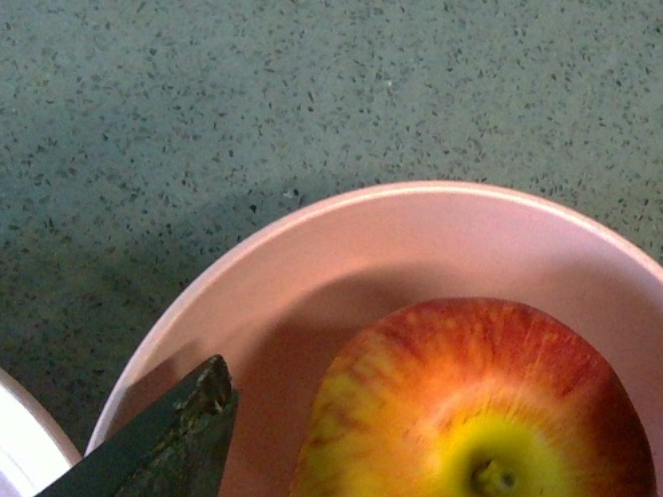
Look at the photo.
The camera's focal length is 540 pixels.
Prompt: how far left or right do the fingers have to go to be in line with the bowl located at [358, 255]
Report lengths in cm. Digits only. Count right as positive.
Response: -1.8

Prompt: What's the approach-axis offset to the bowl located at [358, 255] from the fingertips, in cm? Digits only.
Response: 3.0

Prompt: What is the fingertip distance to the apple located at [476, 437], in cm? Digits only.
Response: 1.6

